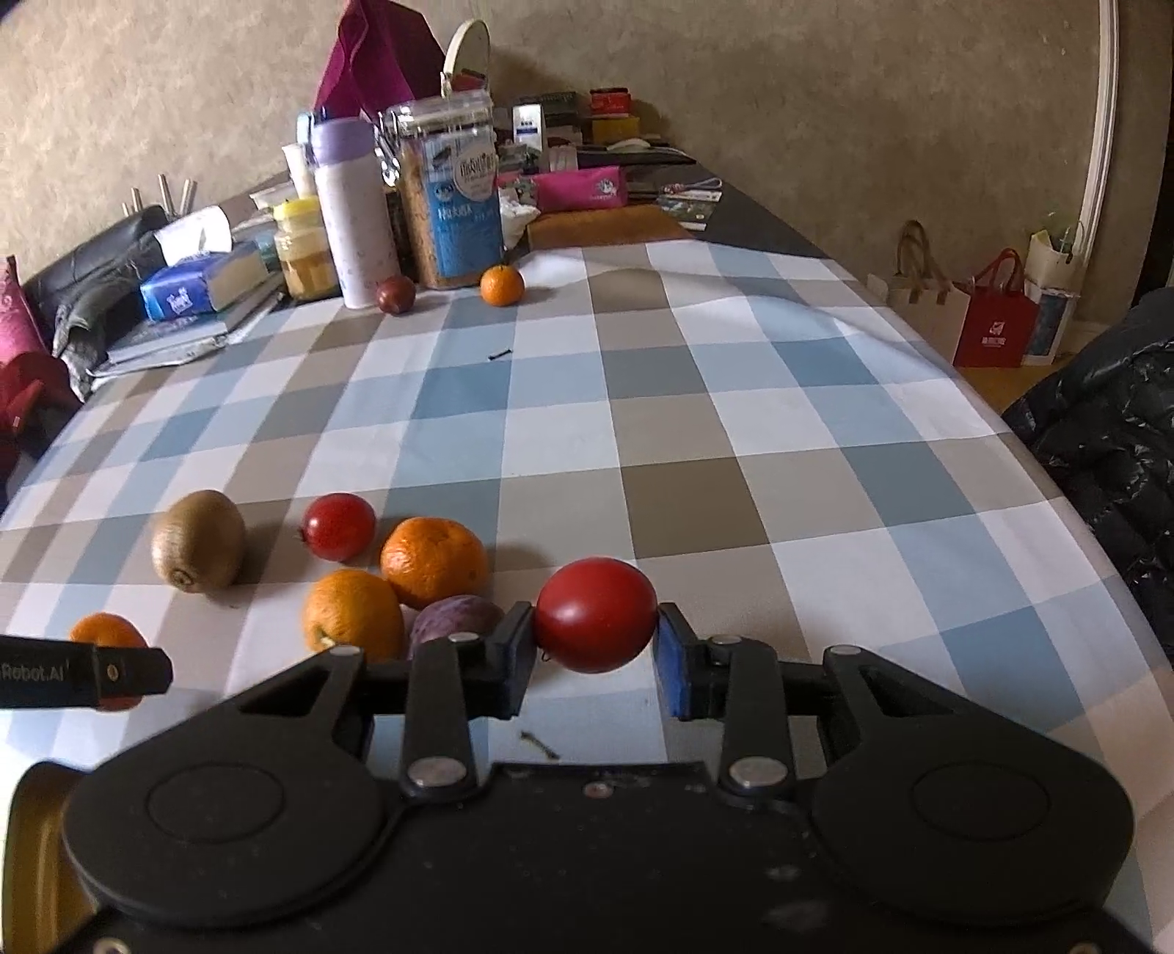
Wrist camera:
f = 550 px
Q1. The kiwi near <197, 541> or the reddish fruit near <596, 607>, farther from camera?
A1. The kiwi.

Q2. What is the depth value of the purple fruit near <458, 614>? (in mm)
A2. 186 mm.

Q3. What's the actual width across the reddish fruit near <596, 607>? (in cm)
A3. 3.0 cm.

